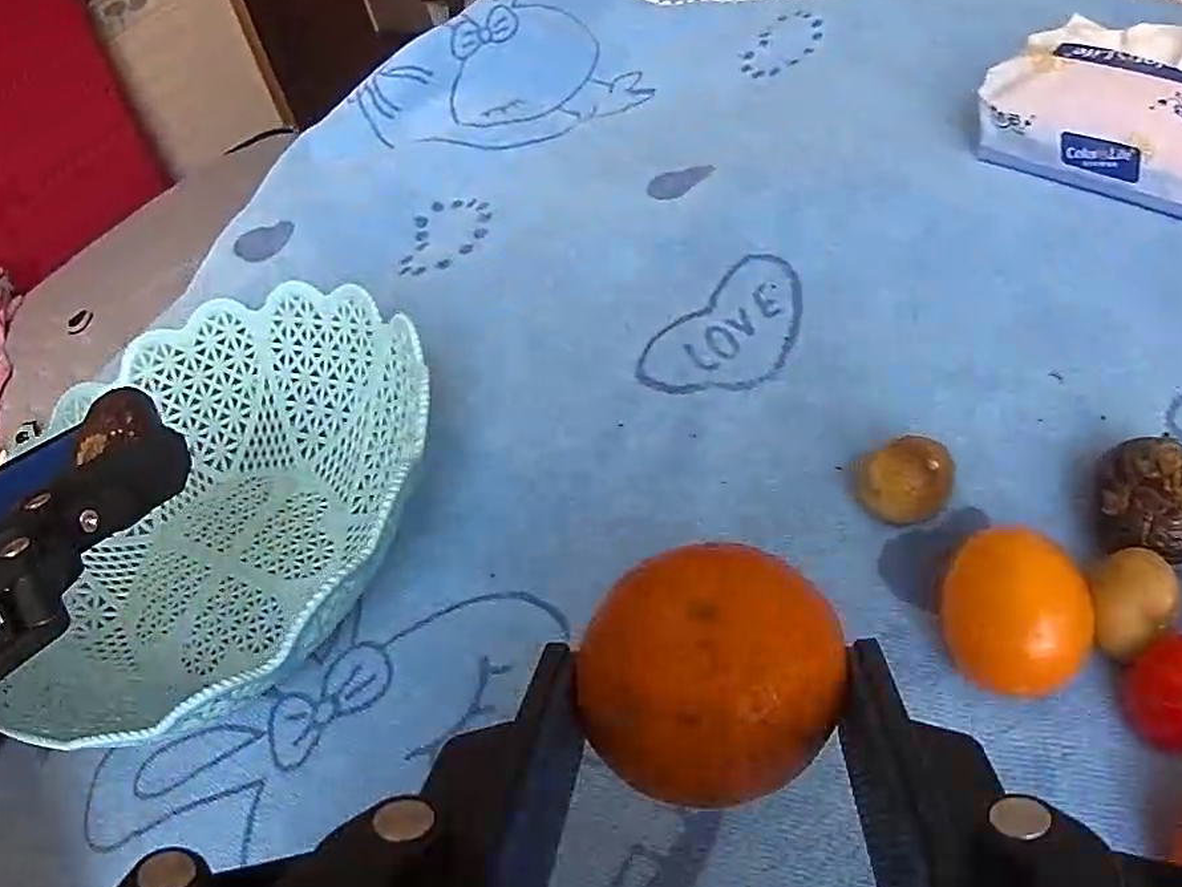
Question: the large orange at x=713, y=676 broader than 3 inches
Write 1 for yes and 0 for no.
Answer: 0

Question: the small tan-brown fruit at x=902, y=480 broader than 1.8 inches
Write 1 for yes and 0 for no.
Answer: 0

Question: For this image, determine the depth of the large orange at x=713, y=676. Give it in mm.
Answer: About 101 millimetres

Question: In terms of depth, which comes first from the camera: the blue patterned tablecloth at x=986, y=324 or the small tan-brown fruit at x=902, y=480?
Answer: The small tan-brown fruit

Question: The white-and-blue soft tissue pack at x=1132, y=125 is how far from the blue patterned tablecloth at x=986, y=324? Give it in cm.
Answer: About 11.7 centimetres

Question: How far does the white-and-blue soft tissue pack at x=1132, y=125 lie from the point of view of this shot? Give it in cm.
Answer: About 28.7 centimetres

